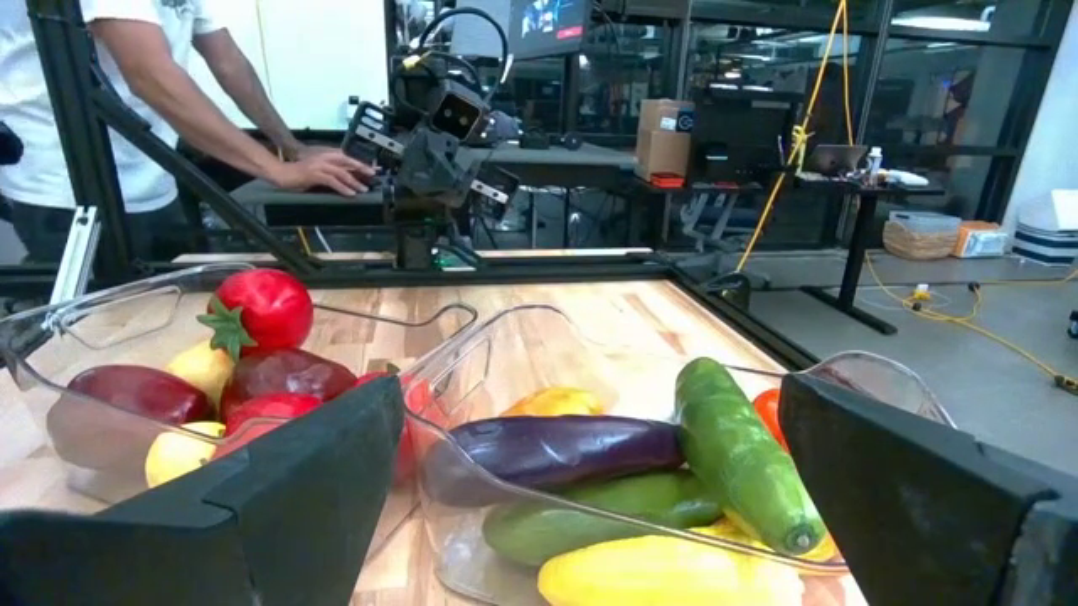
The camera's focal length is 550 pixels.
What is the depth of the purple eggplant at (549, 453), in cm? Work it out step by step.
Physical span ≈ 3.6 cm
Edges: (543, 418), (556, 489)
Apparent span = √((556 - 543)² + (489 - 418)²) = 72 px
Depth = focal length × physical span / apparent span = 550 × 3.6 / 72 = 27.5 cm
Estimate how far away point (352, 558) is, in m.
0.09
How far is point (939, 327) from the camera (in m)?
3.01
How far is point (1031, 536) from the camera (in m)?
0.06
